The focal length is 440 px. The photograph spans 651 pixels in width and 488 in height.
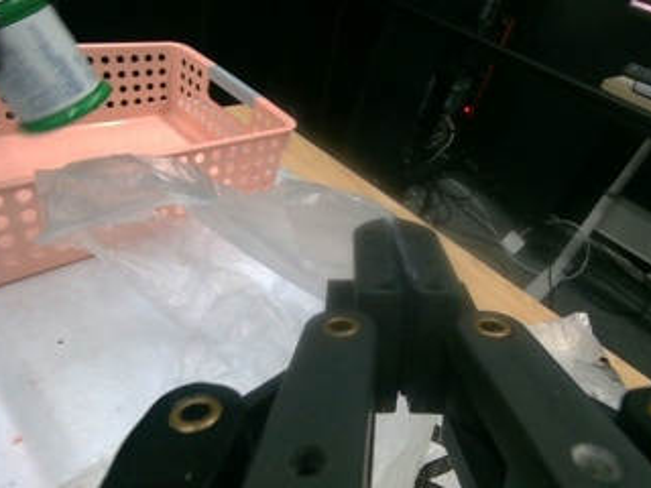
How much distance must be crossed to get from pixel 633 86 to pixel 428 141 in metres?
0.895

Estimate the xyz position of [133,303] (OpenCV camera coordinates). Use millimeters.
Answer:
(-134, 42, 319)

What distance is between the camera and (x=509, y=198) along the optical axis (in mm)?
1757

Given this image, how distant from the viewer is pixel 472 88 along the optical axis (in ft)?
5.946

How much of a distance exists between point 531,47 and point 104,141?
5.540 feet

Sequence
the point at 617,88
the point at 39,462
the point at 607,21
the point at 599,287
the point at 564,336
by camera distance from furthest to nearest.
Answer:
1. the point at 599,287
2. the point at 607,21
3. the point at 617,88
4. the point at 564,336
5. the point at 39,462

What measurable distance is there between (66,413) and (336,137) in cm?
137.3

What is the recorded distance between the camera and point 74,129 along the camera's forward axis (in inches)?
18.51

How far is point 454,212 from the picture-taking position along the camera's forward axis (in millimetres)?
1788

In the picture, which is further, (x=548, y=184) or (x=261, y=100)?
(x=548, y=184)

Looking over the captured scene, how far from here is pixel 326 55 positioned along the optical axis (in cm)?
135.9

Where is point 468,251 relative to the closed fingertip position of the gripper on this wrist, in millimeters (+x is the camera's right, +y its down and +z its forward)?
(517, 20, 1497)

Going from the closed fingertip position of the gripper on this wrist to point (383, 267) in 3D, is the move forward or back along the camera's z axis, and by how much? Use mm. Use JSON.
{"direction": "back", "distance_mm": 23}

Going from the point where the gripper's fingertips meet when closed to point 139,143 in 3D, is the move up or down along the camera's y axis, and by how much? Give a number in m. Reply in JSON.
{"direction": "up", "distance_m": 0.112}

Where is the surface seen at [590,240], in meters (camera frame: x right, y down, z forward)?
(0.919, -0.011, 1.463)

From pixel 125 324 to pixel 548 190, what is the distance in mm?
1614

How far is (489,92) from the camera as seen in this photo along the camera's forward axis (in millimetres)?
1798

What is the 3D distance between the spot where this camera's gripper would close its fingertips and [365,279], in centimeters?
2.9

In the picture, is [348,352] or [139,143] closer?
[348,352]

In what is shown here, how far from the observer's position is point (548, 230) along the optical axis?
159.4cm

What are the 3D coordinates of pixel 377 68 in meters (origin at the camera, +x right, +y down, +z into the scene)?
(0.161, -0.538, 1.341)

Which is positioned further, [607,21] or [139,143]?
[607,21]

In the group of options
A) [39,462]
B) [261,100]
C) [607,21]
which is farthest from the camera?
[607,21]

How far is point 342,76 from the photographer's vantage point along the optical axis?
4.574 ft

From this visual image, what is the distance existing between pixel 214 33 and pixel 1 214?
1.045m

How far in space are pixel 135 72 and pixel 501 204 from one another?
5.285ft

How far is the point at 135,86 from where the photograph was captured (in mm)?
496
